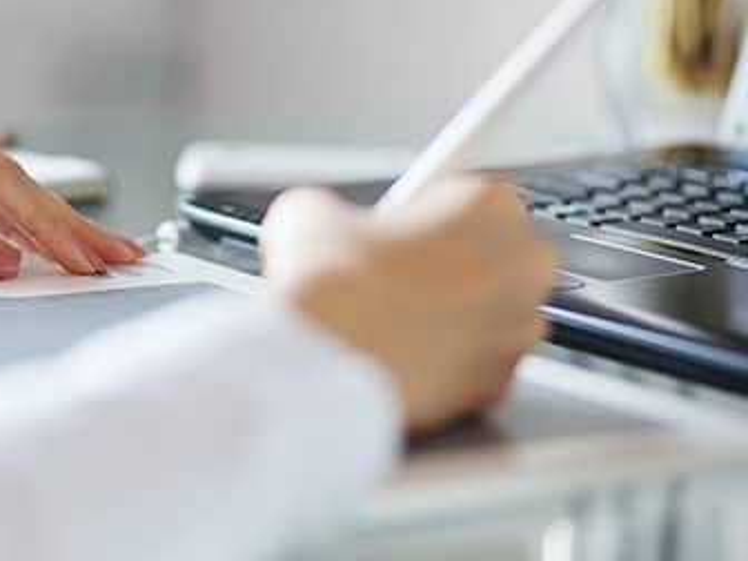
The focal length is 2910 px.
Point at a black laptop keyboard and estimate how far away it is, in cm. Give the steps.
Location: (651, 203)
Endpoints: (524, 190), (746, 214)
Size in the image = sqrt((746 - 524)^2 + (214 - 190)^2) = 223 px
Actual size: about 9.1 cm
Depth = focal length * actual size / size in the image = 2910 * 9.1 / 223 = 118.7 cm
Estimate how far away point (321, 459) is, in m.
0.759
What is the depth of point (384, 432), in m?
0.767
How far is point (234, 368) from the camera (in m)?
0.762
